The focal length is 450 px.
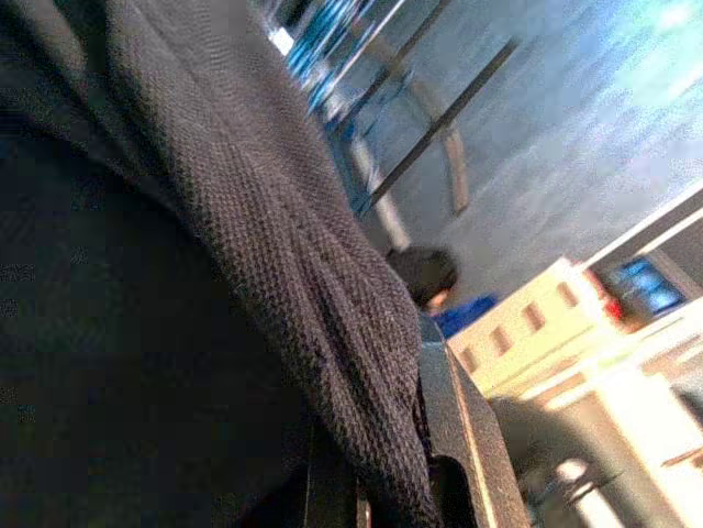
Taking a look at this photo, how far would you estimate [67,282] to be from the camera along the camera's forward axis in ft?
0.27

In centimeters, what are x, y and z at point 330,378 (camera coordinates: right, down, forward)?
(-0.3, 1.6, 5.9)

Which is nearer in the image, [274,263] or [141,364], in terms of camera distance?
[274,263]

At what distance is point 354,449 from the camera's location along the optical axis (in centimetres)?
5.6

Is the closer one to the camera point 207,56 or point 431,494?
point 431,494

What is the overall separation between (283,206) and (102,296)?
0.04 m

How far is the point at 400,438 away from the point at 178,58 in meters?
0.07

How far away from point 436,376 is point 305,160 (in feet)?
0.15

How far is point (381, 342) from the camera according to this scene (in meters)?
0.06

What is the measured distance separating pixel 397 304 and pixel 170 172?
0.04m

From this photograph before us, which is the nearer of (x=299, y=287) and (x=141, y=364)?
(x=299, y=287)

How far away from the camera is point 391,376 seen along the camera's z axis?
6.3 cm

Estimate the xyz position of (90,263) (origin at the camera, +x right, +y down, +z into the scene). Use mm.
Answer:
(-48, 1, 81)

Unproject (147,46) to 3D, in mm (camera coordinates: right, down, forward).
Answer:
(-33, -33, 70)

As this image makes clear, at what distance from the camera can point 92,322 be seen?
0.08m

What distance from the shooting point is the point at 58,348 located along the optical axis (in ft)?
0.27

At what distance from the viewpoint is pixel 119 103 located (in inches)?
3.13

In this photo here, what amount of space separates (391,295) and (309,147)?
3.5 centimetres

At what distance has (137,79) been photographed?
0.08 m

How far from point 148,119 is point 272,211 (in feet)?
0.10

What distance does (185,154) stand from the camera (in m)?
0.06
